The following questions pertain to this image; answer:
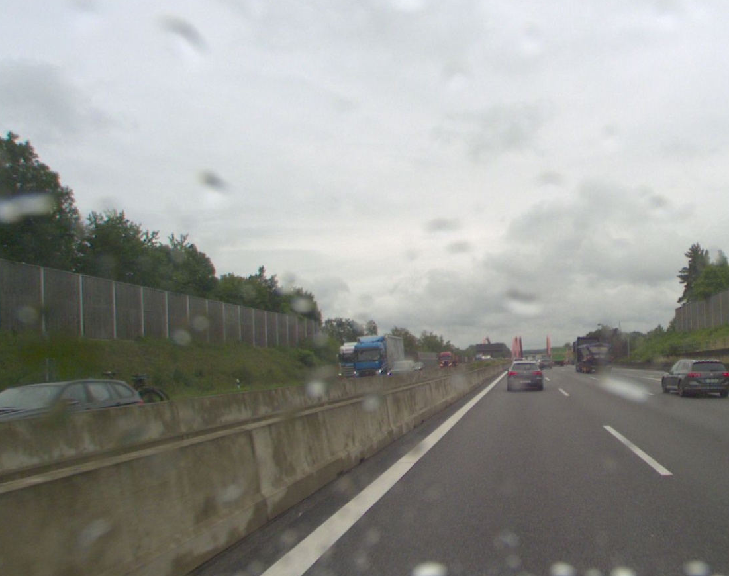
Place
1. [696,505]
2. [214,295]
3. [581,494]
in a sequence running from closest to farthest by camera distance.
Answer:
1. [696,505]
2. [581,494]
3. [214,295]

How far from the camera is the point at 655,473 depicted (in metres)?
7.35

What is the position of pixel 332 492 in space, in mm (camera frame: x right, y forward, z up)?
(-310, 7403, -2307)

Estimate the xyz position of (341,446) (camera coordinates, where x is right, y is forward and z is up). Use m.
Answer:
(-0.24, 8.96, -2.16)

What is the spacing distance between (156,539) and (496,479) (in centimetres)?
414

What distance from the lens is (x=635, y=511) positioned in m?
5.58

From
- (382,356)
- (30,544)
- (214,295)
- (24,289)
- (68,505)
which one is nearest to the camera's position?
(30,544)

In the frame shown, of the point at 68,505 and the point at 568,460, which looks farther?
the point at 568,460

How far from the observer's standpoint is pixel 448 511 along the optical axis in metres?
6.22

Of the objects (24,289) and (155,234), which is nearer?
(24,289)

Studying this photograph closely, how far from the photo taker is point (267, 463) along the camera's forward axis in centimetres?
661

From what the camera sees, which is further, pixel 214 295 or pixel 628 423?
pixel 214 295

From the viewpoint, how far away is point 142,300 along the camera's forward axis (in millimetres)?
64020

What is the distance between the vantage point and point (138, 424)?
1199 cm

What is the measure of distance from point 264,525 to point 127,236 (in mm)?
64424

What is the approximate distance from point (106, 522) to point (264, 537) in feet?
5.90

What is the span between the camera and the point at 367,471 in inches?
345

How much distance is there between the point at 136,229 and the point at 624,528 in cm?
6571

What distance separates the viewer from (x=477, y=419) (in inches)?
607

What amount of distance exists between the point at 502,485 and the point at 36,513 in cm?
485

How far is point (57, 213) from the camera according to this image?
5324 cm

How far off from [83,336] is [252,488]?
53.3 metres

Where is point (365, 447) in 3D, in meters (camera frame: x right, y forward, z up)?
(0.08, 9.99, -2.43)
